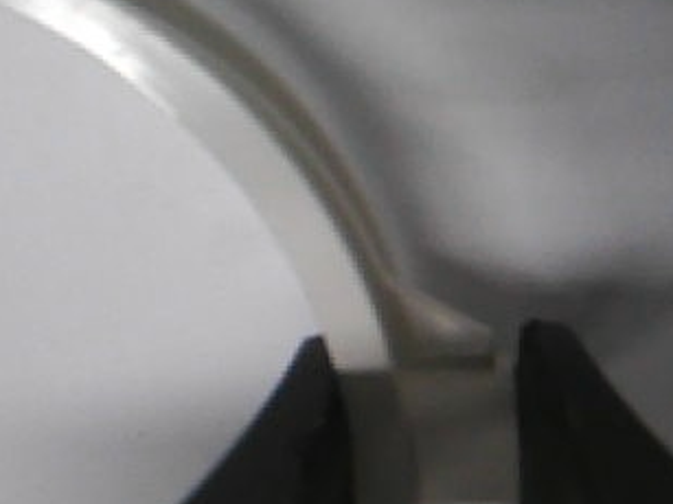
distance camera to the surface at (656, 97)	12 cm.
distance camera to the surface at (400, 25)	13 cm.
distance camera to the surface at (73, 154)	14 cm.
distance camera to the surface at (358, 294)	10 cm.
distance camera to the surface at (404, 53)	13 cm.
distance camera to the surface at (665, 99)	12 cm.
